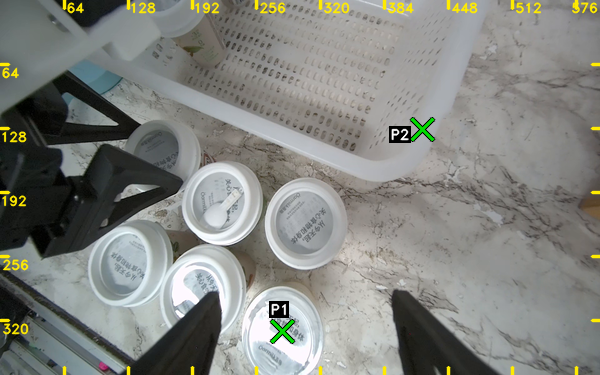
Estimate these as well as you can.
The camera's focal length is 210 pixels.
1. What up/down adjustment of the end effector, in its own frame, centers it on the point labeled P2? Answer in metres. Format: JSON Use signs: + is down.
{"down_m": -0.055}
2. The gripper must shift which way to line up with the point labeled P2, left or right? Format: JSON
{"value": "right"}
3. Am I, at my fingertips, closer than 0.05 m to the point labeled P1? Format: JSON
{"value": false}
